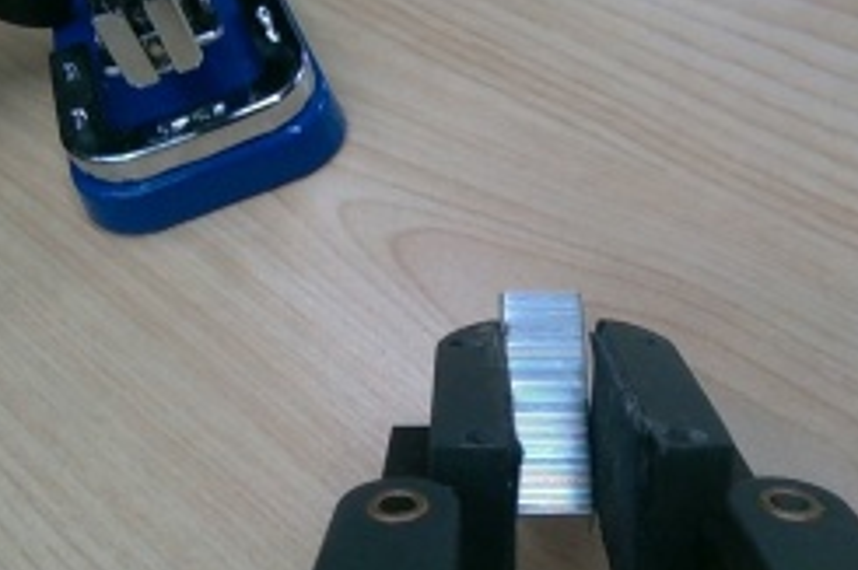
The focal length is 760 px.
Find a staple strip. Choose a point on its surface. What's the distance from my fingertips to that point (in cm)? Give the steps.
Where the fingertips would meet: at (548, 393), depth ≈ 11.2 cm
Staple strip: at (548, 403), depth ≈ 9.5 cm
Forward = object depth - fingertip depth = 9.5 - 11.2 = -1.7 cm
Right of the fingertips ≈ -0.1 cm
Down from the fingertips ≈ 0.0 cm
Total distance = √(forward² + right² + down²) = √((-1.7)² + (-0.1)² + 0.0²) = 1.7 cm
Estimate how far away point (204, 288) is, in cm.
15.0
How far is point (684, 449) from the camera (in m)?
0.072
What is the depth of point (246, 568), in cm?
11.8
